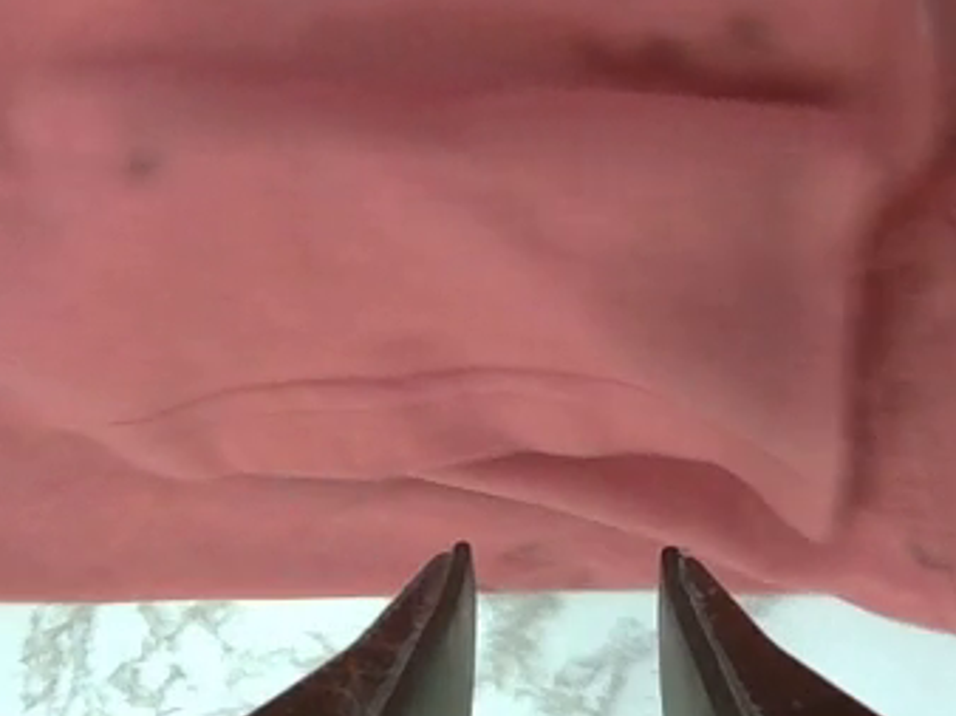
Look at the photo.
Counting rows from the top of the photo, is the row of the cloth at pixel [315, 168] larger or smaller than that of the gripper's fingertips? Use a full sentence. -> The row number is smaller for the cloth at pixel [315, 168].
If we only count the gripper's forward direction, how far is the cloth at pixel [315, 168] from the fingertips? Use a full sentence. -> The forward offset of the cloth at pixel [315, 168] from the gripper's fingertips along the approach axis is 6.5 centimeters.
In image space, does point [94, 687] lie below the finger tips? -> Yes.
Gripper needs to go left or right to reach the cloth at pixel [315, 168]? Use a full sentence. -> With the gripper as reference, the cloth at pixel [315, 168] sits to the left.
